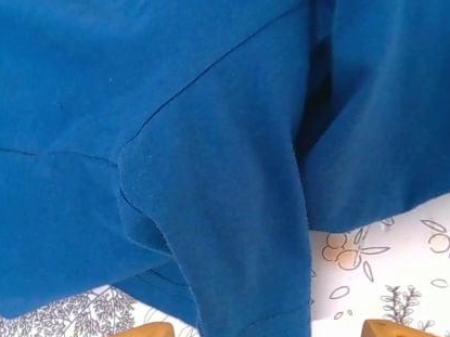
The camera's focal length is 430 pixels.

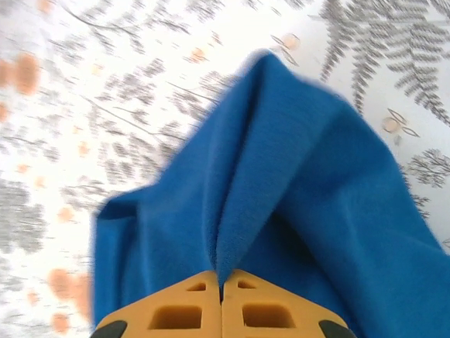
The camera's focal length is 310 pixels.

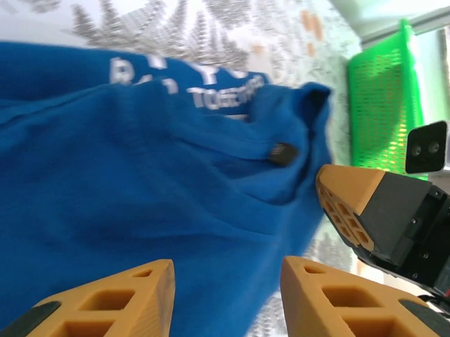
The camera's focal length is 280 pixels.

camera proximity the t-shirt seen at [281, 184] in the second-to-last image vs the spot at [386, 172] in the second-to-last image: the t-shirt seen at [281, 184] in the second-to-last image
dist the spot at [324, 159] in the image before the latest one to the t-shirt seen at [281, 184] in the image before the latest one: 0.043 m
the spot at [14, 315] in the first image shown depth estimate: 0.205 m
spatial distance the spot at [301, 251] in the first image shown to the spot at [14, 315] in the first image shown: 0.142 m
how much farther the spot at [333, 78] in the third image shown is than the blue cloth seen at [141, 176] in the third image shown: 0.324 m
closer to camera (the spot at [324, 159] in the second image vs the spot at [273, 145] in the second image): the spot at [273, 145] in the second image
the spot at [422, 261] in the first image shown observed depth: 0.165 m
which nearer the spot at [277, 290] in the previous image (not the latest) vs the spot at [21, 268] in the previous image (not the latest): the spot at [277, 290] in the previous image (not the latest)
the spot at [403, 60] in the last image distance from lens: 0.413 m
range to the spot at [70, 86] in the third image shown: 0.116 m
